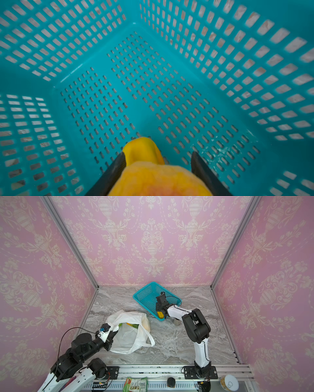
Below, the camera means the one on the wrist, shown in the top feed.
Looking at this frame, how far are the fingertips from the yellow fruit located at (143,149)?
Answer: Approx. 2.4 cm
